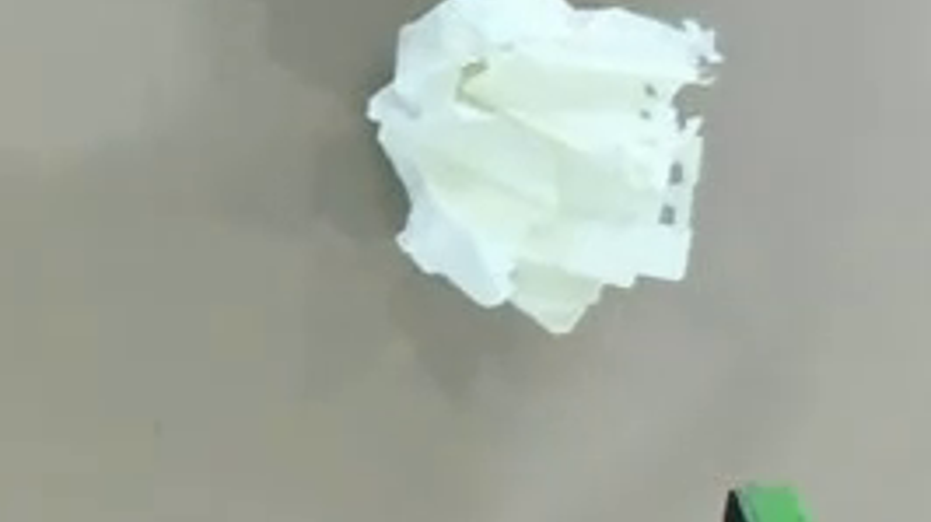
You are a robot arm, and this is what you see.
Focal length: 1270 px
**Question:** Tell me how far into the scene the paper ball sits, measured from the camera.
A: 0.754 m
B: 0.134 m
C: 0.424 m
D: 0.238 m
**Answer:** D

**Question:** Please check if the paper ball's width goes beyond 0.13 m.
A: Yes
B: No
**Answer:** B

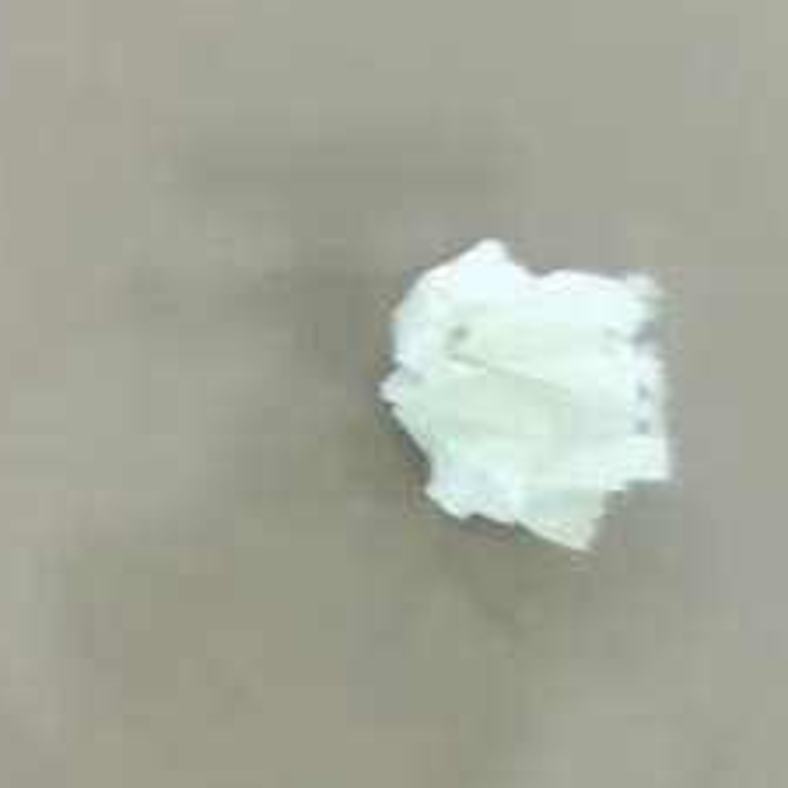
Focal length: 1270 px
**Question:** Tell me how far into the scene the crumpled paper sits, measured from the camera.
A: 0.539 m
B: 0.155 m
C: 1.006 m
D: 0.289 m
**Answer:** D

**Question:** Please check if the crumpled paper's width goes beyond 0.1 m.
A: No
B: Yes
**Answer:** A

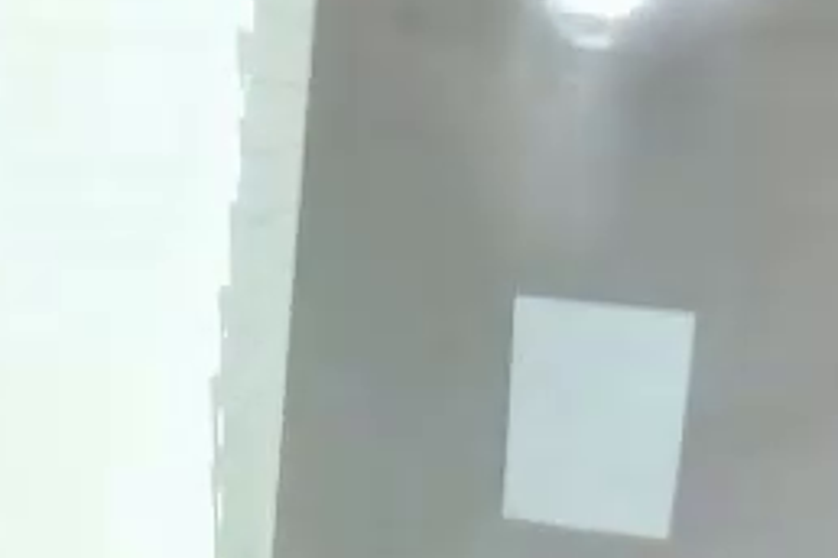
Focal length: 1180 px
**Question:** Tell me how far into the scene the small white label sits, measured from the camera.
A: 0.820 m
B: 0.229 m
C: 0.433 m
**Answer:** B

**Question:** Please check if the small white label's width goes beyond 0.019 m.
A: No
B: Yes
**Answer:** B

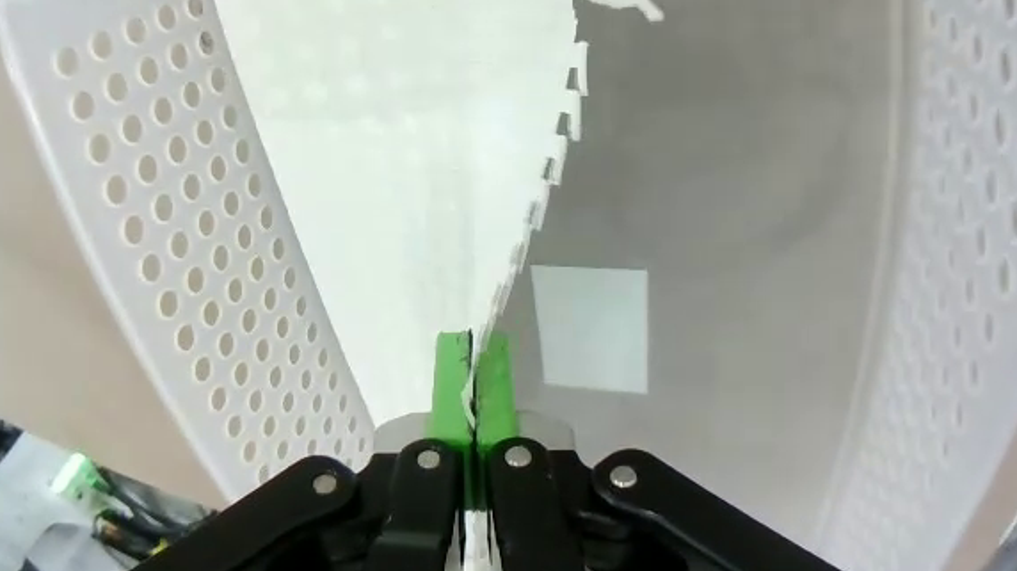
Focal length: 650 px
**Question:** Tell me how far into the scene the paper sits, measured from the camera.
A: 0.190 m
B: 0.791 m
C: 0.388 m
D: 1.614 m
**Answer:** A

